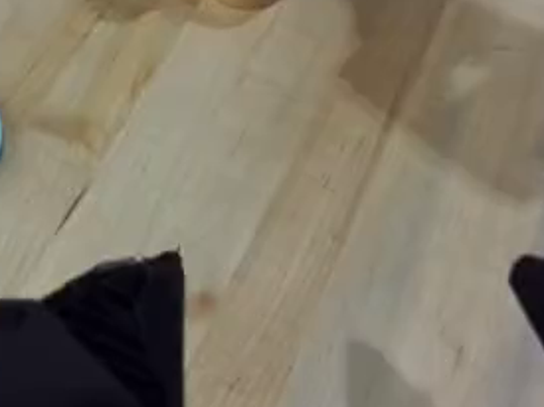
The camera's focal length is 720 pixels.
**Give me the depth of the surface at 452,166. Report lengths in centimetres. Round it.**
Approximately 42 centimetres

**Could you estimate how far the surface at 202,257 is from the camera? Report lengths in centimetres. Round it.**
Approximately 37 centimetres

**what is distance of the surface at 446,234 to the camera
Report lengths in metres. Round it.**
Approximately 0.40 metres

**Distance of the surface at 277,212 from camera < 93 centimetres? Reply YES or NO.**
YES

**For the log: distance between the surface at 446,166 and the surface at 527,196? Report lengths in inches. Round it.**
Approximately 2 inches

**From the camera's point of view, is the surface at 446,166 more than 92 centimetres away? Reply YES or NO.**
NO

